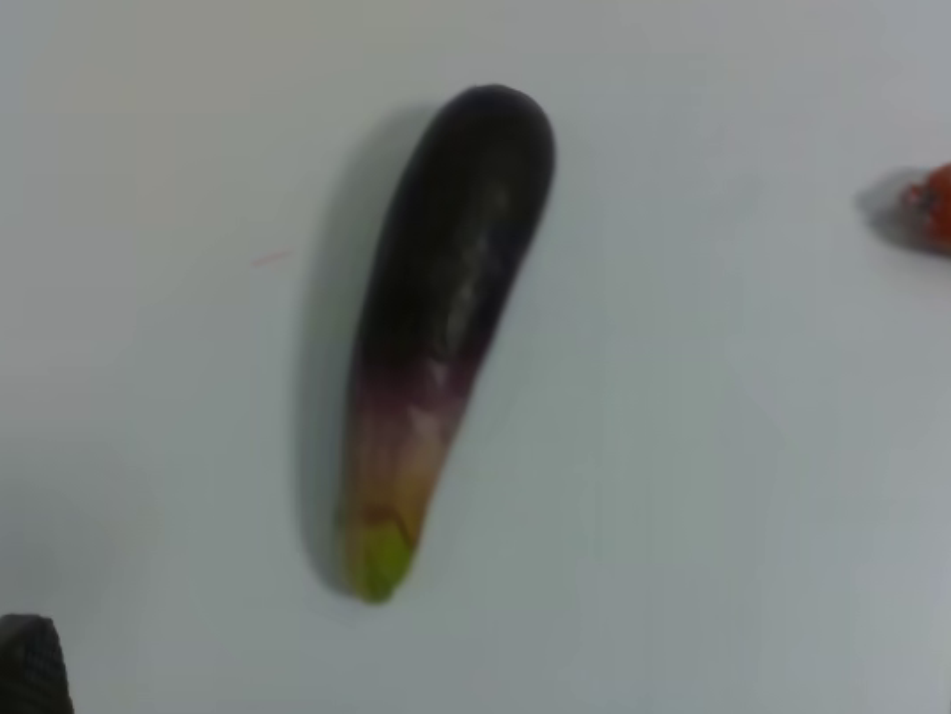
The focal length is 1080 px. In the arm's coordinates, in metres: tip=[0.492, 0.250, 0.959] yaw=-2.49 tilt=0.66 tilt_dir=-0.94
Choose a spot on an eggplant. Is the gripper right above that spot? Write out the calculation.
Eggplant: pixel (466, 208)
Spot straight below the gripper: (487, 695)
Offset right in the image ≈ -0.002 m
Offset up in the image ≈ 0.130 m
Image right, in the arm's axes = (cos(yaw), sin(yaw)) = (cos(-2.49), sin(-2.49)) = (-0.795, -0.606)
Image up, in the arm's axes = (-sin(yaw), cos(yaw)) = (0.606, -0.795)
Move = offset right × image right + offset up × image up = -0.002 × (-0.795, -0.606) + 0.130 × (0.606, -0.795) = (0.080, -0.102) m
New position = tip + move = (0.492, 0.250) + (0.080, -0.102) = (0.572, 0.148) m
Length of the move = √(0.080² + (-0.102)²) = 0.130 m
Lined up (within 0.02 m)? 0.130 ≥ 0.02, so no
